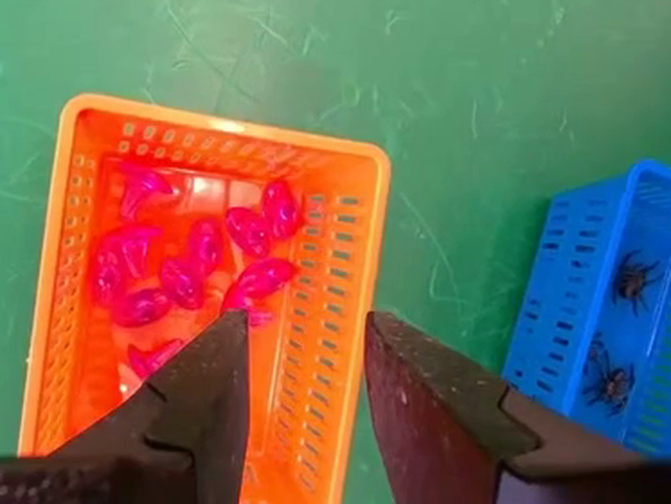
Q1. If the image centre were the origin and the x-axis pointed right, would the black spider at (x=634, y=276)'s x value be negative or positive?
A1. positive

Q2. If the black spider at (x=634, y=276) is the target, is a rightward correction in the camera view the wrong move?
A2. no

